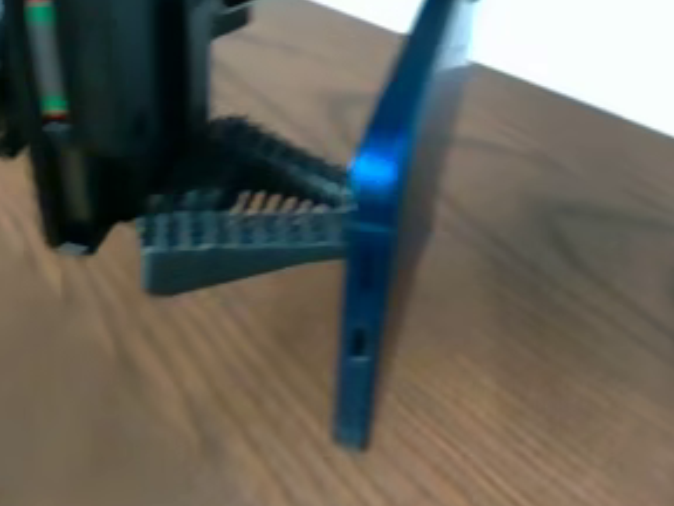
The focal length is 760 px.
Let me know the depth of point (581, 368).
Answer:
Roughly 0.397 m.
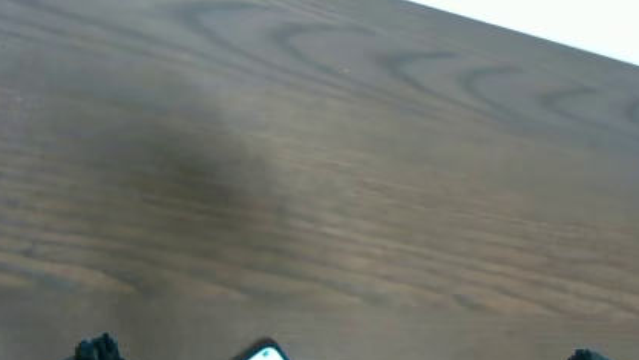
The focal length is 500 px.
Let me know the depth of point (8, 244).
Answer:
Roughly 0.317 m.
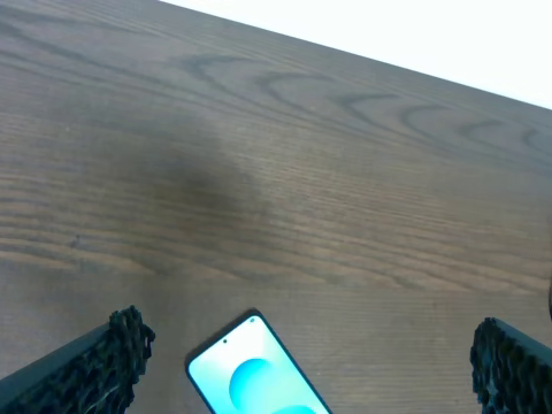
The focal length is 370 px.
Let me know the depth of point (245, 224).
Answer:
Roughly 0.378 m.
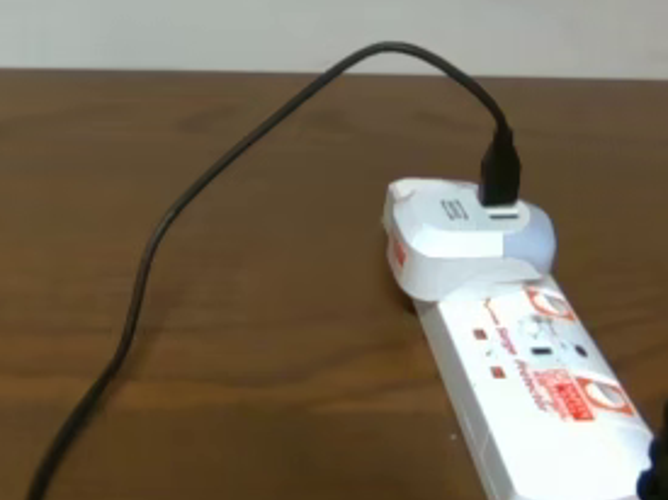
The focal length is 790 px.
Let me know the depth of point (42, 243).
Answer:
Roughly 0.393 m.
